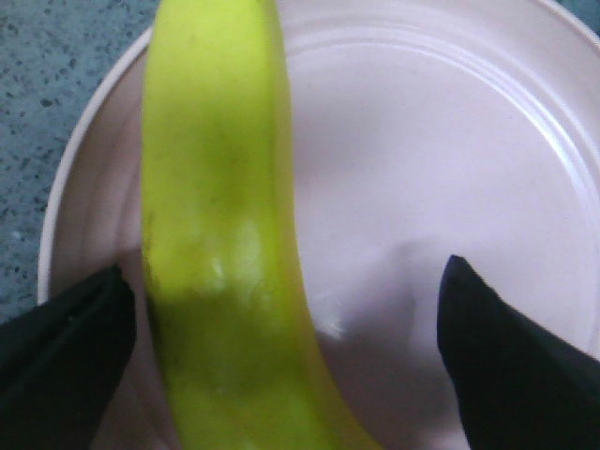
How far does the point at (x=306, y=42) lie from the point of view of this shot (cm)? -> I'd estimate 14.0 centimeters.
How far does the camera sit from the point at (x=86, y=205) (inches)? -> About 4.8 inches from the camera.
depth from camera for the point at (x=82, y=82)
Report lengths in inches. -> That's 5.9 inches.
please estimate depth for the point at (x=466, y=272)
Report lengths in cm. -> It's roughly 10.3 centimeters from the lens.
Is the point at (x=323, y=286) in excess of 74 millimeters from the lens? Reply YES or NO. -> YES
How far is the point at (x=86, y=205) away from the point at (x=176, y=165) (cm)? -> Around 3.5 centimeters, point to point.
